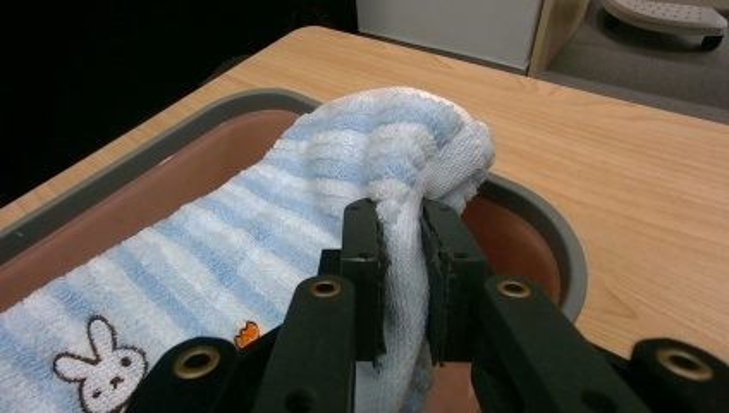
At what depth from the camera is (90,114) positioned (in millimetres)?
1062

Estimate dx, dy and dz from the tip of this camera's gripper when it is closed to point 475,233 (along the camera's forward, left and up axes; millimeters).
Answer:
(46, -38, -5)

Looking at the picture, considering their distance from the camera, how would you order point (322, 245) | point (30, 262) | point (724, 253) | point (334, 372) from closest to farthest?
1. point (334, 372)
2. point (322, 245)
3. point (30, 262)
4. point (724, 253)

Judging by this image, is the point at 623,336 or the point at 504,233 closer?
the point at 504,233

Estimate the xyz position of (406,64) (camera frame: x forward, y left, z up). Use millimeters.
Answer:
(378, -43, 143)

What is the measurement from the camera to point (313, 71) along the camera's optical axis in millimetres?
389

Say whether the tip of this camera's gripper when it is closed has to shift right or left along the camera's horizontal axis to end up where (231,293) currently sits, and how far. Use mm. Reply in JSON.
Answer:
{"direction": "left", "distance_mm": 49}

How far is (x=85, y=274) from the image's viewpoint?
0.363 feet

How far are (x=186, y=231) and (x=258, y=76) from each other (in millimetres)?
305

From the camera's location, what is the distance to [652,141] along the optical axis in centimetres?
26.8

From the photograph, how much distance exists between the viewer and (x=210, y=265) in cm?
12.1

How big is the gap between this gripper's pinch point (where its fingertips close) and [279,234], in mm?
45

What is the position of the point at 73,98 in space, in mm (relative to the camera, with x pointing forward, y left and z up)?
(1008, 791, 291)

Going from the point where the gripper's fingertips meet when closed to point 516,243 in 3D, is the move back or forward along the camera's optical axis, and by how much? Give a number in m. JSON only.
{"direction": "forward", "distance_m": 0.031}

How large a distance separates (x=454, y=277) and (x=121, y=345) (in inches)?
3.45

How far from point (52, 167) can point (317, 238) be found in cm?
127.4

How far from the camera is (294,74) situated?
0.390m

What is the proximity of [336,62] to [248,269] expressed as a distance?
1.067 ft

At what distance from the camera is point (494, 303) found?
0.212ft

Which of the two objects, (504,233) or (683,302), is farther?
(683,302)

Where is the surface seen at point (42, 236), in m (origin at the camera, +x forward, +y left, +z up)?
(0.162, 0.141, -0.013)

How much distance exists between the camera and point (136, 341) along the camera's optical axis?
98mm

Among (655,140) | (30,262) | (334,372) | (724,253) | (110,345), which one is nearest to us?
(334,372)

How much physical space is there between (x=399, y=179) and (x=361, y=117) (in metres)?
0.049

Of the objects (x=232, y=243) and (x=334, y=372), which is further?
(x=232, y=243)

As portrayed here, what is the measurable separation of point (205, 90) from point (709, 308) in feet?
1.418

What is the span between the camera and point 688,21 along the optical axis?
1.284 meters
